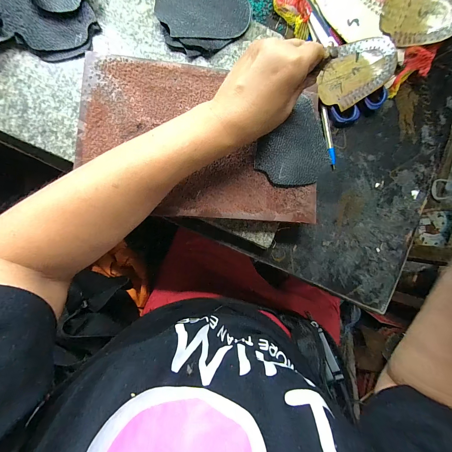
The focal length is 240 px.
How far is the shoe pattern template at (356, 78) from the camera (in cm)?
33.4
